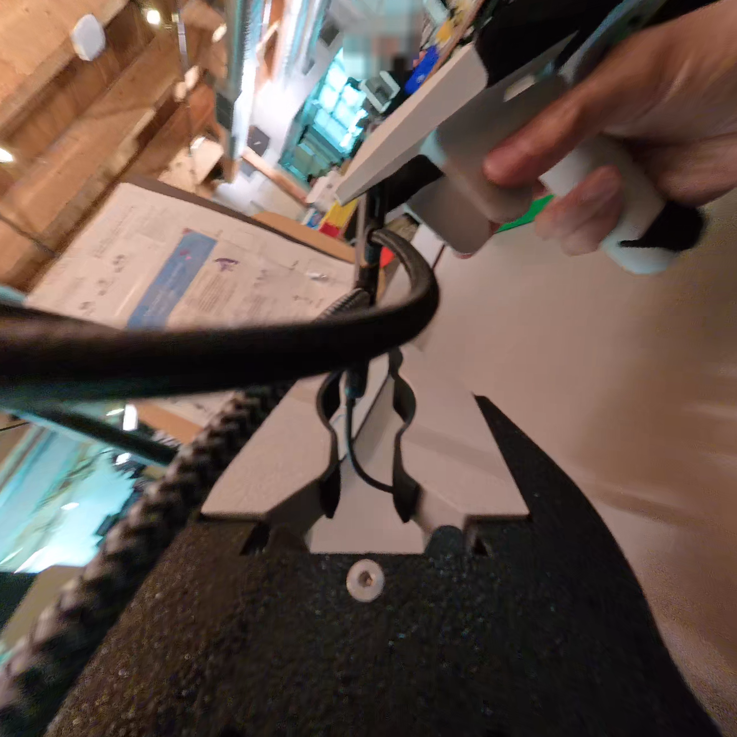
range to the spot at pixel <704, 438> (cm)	15.6
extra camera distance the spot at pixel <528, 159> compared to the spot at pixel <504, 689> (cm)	7.5
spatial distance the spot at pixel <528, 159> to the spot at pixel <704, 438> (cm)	16.3
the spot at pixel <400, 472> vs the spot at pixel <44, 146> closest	spot at pixel <400, 472>
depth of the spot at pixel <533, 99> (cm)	12.1
